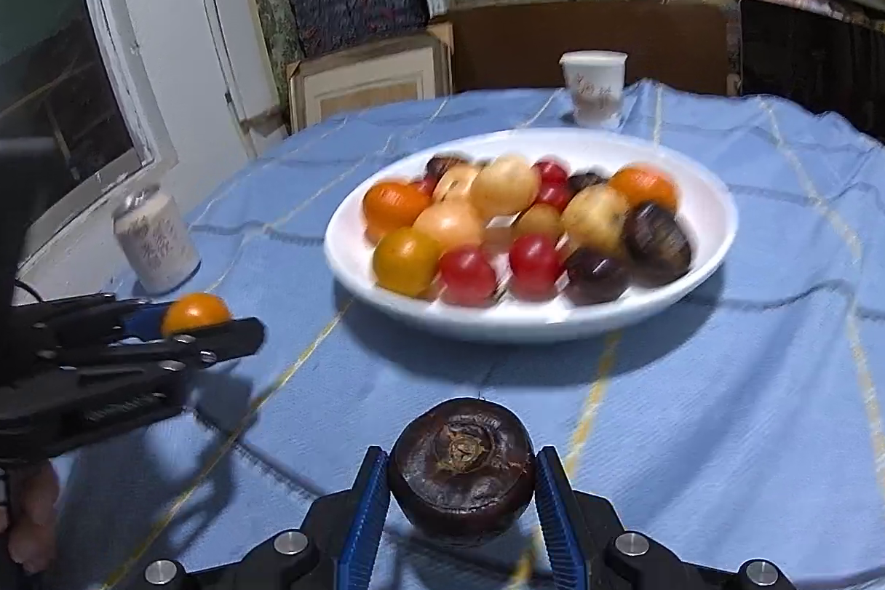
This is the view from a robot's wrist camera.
> To pass between the orange fruit @ (640, 183) and the dark brown round fruit @ (462, 462) without going around either, which side of the orange fruit @ (640, 183) should the fingers skim past, right or left?
left
> Pushing the orange fruit @ (640, 183) in a straight line until it touches the dark brown round fruit @ (462, 462): which way does the orange fruit @ (640, 183) travel in the camera's view, right or left?
left
> If someone denied that the orange fruit @ (640, 183) is nearer the camera than the paper cup, would they be wrong or right?
wrong
> Should a rope on the paper cup be pulled leftwards to centre it in the frame?
yes
> To make the centring error on the paper cup worse, should the camera be rotated left or right?
left
